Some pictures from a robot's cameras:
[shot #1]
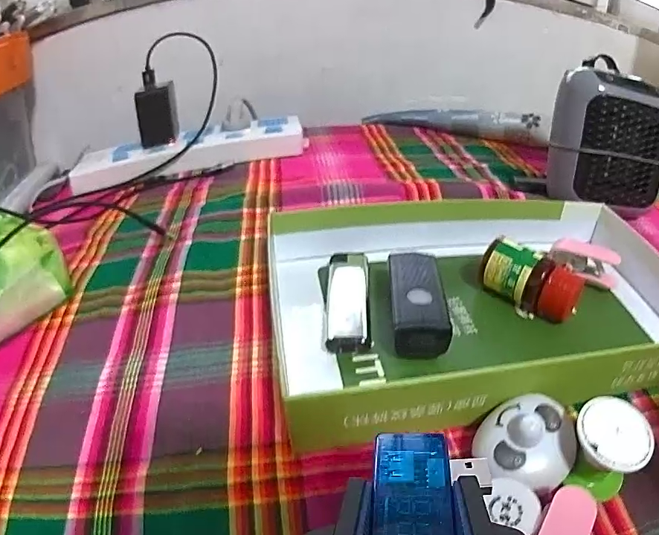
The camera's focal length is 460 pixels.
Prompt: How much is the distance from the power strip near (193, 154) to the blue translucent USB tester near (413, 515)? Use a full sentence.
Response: The Euclidean distance from the power strip near (193, 154) to the blue translucent USB tester near (413, 515) measures 422 millimetres.

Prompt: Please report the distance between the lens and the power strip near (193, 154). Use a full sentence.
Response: The power strip near (193, 154) lies at roughly 447 millimetres from the camera.

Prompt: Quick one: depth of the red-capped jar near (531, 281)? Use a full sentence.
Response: The range from the camera to the red-capped jar near (531, 281) is 228 millimetres.

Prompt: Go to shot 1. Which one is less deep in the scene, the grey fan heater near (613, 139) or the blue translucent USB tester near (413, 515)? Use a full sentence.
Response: Checking the grey fan heater near (613, 139) against the blue translucent USB tester near (413, 515), the one with less depth is the blue translucent USB tester.

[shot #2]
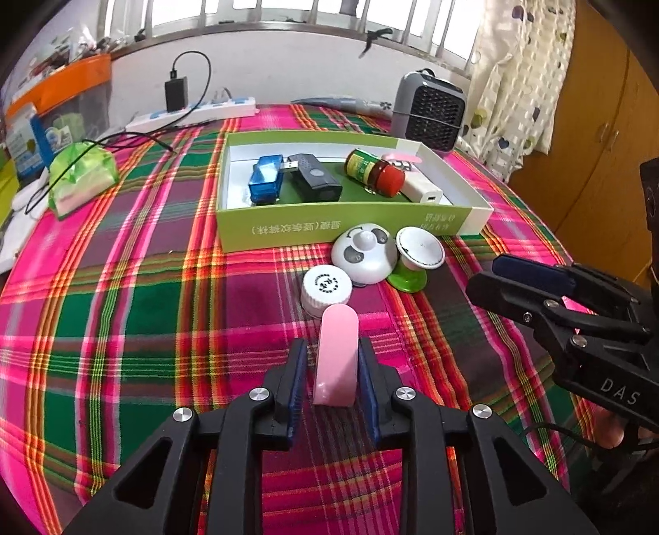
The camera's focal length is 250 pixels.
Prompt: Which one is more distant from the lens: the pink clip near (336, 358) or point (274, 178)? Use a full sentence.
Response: Given the pink clip near (336, 358) and point (274, 178), the farther one from the lens is point (274, 178).

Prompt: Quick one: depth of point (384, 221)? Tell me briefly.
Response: The distance from the camera to point (384, 221) is 177 millimetres.

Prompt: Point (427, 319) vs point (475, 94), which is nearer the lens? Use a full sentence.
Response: Between point (427, 319) and point (475, 94), the one more in the foreground is point (427, 319).

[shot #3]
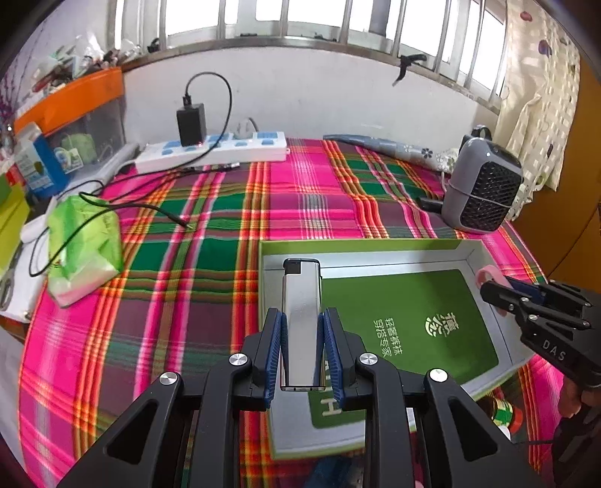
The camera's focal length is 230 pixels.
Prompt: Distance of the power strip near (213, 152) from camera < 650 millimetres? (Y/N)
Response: Y

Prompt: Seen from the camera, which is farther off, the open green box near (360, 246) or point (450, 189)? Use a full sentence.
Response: Of the pair the open green box near (360, 246) and point (450, 189), the one farther out is point (450, 189).

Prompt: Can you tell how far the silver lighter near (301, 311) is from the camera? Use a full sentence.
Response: The distance from the camera to the silver lighter near (301, 311) is 119 millimetres.

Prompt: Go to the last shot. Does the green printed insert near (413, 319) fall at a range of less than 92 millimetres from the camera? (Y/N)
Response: N

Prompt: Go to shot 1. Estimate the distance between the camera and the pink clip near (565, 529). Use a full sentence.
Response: The estimated depth of the pink clip near (565, 529) from the camera is 116 millimetres.

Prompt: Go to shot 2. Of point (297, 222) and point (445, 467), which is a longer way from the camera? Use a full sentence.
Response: Of point (297, 222) and point (445, 467), the one farther from the camera is point (297, 222).

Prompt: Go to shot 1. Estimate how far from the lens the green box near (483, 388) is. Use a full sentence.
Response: The camera's distance to the green box near (483, 388) comes out to 166 millimetres.

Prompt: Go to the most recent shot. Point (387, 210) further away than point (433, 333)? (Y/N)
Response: Y

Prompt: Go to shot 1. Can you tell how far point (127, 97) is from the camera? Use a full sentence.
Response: Relative to the camera, point (127, 97) sits at a depth of 602 millimetres.

